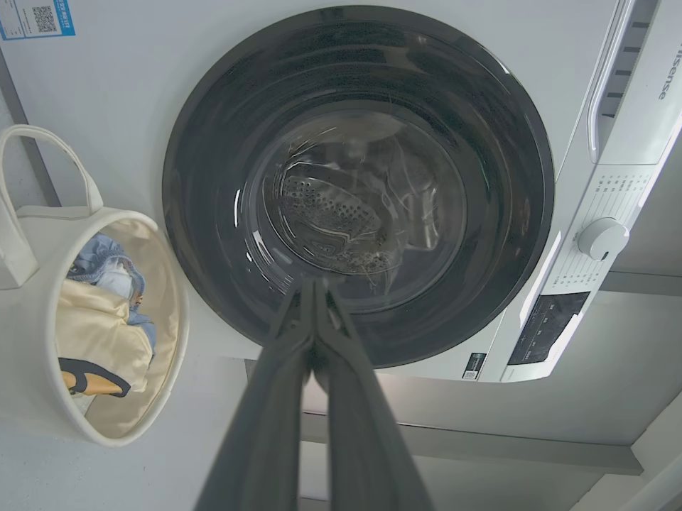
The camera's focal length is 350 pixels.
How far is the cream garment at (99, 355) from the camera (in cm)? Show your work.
True size ≈ 12.2 cm
Edge pixels: (93, 394), (111, 292)
Size in the image = √((111 − 93)² + (394 − 292)²) = 104 px
Distance from the camera = focal length × true size ÷ size in the image = 350 × 12.2 ÷ 104 = 41.1 cm
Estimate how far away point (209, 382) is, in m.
1.306
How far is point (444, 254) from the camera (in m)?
0.479
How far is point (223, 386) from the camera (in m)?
1.447
